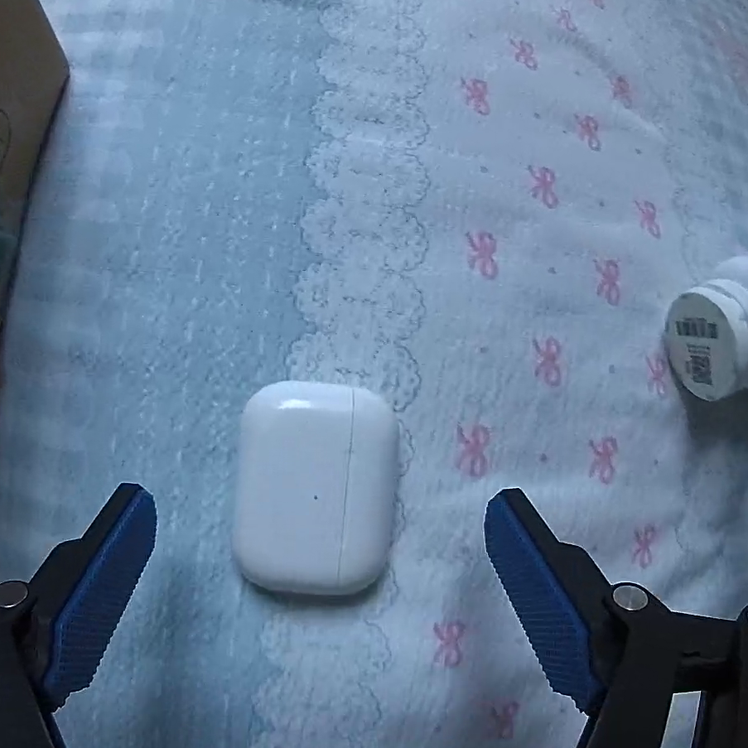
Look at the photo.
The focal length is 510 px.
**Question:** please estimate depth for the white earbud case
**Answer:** Roughly 125 mm

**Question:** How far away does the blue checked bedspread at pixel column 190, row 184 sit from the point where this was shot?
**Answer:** Roughly 144 mm

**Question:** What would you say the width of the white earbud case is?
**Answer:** Roughly 41 mm

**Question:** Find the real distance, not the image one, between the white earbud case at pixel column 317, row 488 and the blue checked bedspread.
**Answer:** Roughly 95 mm

